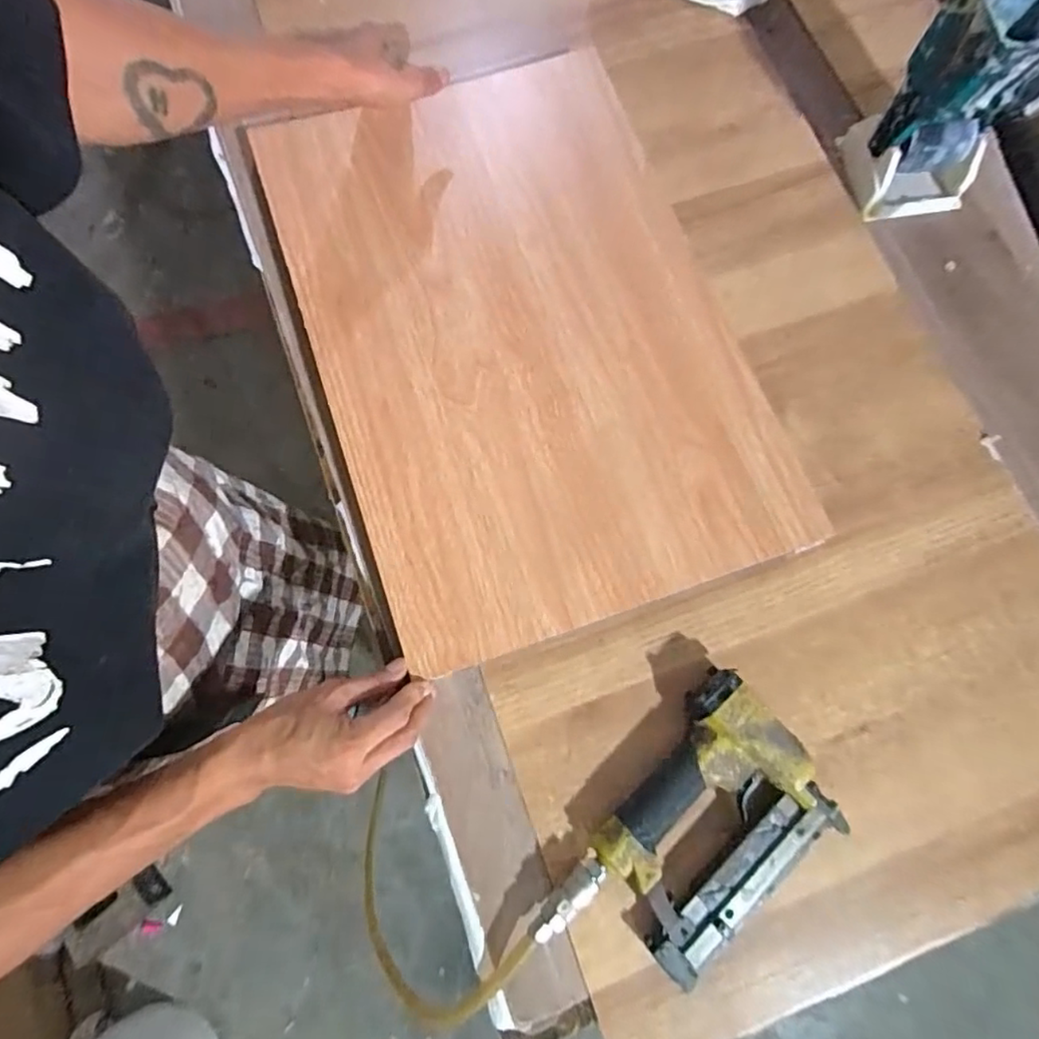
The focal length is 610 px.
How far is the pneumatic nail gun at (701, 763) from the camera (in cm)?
46.9
